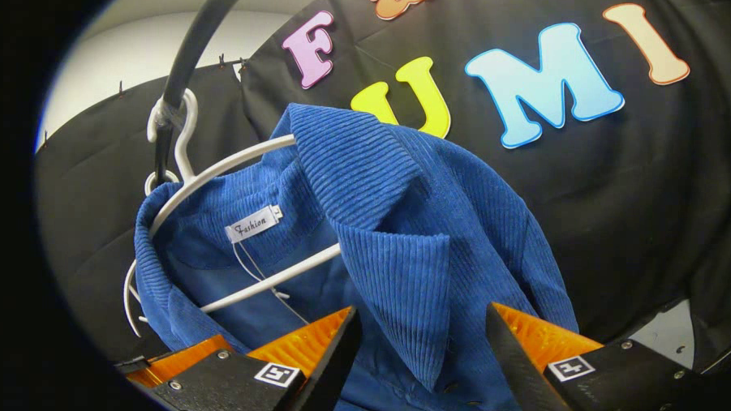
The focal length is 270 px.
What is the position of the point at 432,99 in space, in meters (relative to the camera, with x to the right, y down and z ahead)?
(0.180, -0.342, 0.661)

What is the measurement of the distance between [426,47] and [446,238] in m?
0.73

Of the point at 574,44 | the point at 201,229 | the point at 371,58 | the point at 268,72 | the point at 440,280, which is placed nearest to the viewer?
the point at 440,280

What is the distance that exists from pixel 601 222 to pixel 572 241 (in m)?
0.10

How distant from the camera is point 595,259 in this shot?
1.642ft

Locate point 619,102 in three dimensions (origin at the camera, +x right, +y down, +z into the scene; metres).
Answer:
(0.603, -0.288, 0.351)

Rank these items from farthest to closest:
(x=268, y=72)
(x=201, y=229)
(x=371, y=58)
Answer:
(x=268, y=72)
(x=371, y=58)
(x=201, y=229)

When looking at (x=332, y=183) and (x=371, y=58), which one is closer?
(x=332, y=183)

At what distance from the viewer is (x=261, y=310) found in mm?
190

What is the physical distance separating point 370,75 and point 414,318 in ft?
2.69

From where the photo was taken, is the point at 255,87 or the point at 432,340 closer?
the point at 432,340

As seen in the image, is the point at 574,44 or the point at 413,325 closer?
the point at 413,325

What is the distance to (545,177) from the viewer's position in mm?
538

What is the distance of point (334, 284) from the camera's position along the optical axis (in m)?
0.20

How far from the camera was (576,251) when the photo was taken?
1.739 ft

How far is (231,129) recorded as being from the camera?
1.12 metres

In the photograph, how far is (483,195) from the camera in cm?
15.9

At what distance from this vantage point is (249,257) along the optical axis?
185 mm

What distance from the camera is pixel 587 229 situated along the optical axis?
1.639 ft

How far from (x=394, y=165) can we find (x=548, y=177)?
59.7 cm

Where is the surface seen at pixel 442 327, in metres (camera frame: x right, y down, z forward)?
(0.042, 0.085, 0.135)

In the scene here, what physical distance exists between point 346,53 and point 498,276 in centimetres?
91.6

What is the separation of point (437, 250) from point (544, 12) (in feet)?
2.51
